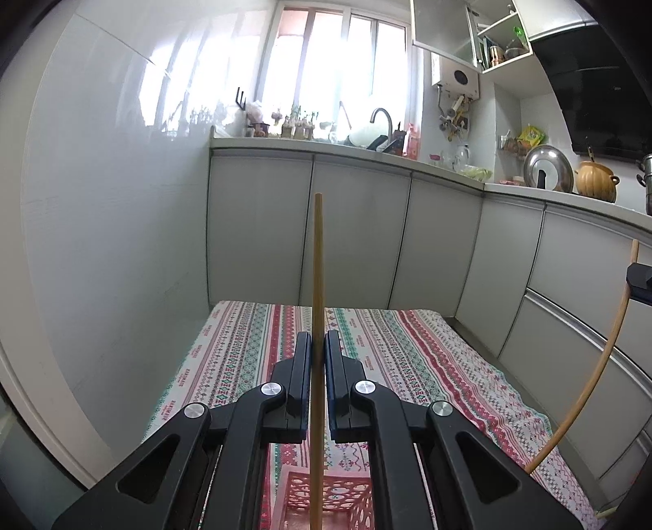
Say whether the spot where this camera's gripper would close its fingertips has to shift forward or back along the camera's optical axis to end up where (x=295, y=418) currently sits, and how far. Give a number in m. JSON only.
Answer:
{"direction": "back", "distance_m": 0.063}

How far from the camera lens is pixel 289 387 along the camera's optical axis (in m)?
0.08

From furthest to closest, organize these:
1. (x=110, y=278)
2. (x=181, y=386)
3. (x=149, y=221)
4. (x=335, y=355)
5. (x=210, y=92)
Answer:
1. (x=210, y=92)
2. (x=149, y=221)
3. (x=110, y=278)
4. (x=181, y=386)
5. (x=335, y=355)

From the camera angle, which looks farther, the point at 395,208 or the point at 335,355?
the point at 395,208

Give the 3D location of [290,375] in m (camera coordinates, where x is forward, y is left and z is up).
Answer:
(0.086, 0.010, -0.037)

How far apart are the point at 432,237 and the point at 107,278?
1.15m

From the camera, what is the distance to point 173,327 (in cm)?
69.1

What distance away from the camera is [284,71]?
129.5 centimetres

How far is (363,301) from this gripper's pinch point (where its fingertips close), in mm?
989

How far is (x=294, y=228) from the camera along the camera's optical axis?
96.3 centimetres

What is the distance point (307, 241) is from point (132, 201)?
2.213 feet

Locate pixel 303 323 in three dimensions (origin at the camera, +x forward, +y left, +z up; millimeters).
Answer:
(546, 34, -105)

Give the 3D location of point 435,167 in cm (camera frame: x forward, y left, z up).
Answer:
(90.2, -49.3, 45.2)

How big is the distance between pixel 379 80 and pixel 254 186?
134.3 cm

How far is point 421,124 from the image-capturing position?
134.0cm

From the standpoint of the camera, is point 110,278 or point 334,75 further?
point 334,75

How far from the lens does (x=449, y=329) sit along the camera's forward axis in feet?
1.86

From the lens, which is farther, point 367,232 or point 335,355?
point 367,232

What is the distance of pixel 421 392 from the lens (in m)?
0.37

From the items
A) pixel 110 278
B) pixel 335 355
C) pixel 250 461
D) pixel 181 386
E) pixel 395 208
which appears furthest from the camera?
pixel 395 208

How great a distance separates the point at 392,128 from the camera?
128.2cm

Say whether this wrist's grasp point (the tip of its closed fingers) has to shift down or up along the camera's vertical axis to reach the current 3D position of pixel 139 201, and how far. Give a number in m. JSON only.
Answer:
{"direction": "up", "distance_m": 0.203}

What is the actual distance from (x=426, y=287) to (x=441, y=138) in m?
1.07

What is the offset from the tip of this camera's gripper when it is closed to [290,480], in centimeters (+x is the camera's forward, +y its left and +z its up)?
(0.4, 2.0, -11.2)

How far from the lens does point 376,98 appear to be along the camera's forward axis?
139.9 cm

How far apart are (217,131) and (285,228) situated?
0.50 m

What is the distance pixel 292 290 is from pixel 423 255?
59.4 centimetres
